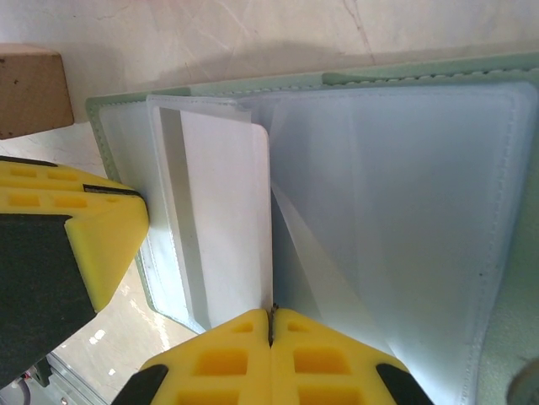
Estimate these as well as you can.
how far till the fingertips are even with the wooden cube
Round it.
About 7 centimetres.

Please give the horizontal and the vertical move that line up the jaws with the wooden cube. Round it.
9 centimetres to the left / 5 centimetres up.

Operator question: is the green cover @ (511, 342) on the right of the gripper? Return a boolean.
True

